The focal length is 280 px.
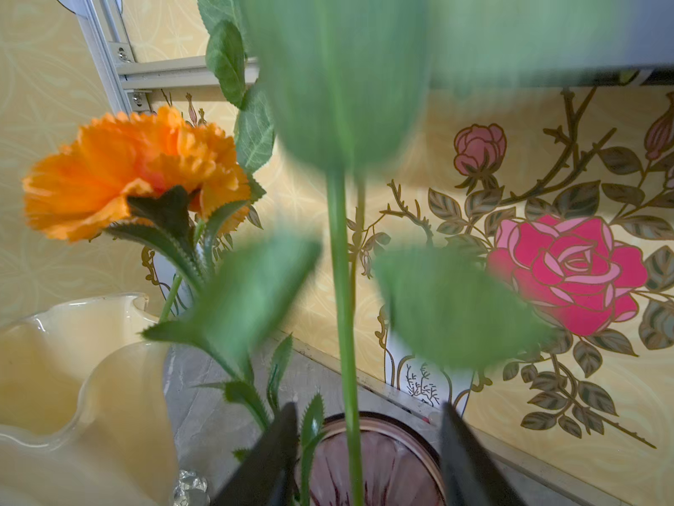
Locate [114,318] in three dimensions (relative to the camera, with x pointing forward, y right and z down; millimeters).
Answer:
(269, -193, 54)

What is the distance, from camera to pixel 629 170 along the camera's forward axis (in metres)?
0.196

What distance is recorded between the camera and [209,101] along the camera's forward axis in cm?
44.5

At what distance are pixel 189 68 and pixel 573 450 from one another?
64.2cm

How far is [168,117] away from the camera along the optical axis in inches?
4.18

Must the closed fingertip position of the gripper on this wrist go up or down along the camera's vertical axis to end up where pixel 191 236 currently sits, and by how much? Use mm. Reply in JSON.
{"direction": "up", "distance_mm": 57}

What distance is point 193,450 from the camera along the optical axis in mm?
373

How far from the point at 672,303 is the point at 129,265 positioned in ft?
2.546

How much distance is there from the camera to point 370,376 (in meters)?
0.456

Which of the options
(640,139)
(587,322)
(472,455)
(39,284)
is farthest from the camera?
(39,284)

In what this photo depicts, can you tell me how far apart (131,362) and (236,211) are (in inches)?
5.92

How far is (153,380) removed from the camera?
8.93 inches

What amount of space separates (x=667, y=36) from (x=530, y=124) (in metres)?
0.173

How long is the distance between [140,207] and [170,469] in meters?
0.281

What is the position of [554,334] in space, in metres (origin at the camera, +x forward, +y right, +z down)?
(0.269, 0.224, 0.078)

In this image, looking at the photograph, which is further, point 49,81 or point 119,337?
point 49,81

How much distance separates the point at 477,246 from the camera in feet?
0.936

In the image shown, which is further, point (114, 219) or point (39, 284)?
point (39, 284)

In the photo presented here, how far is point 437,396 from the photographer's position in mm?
391

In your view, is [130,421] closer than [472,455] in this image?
No

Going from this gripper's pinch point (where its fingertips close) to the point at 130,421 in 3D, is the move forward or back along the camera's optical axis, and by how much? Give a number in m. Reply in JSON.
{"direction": "forward", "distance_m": 0.124}

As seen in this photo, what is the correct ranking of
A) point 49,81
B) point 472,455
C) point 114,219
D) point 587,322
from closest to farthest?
point 472,455, point 114,219, point 587,322, point 49,81

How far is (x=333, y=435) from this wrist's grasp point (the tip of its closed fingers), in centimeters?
7.9

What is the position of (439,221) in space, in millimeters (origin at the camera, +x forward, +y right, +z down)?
(300, 114, -32)

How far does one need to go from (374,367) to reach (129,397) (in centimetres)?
32.5

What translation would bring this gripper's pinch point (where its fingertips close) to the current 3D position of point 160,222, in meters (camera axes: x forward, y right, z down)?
(0.014, -0.073, -0.061)

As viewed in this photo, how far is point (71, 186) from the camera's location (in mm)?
101
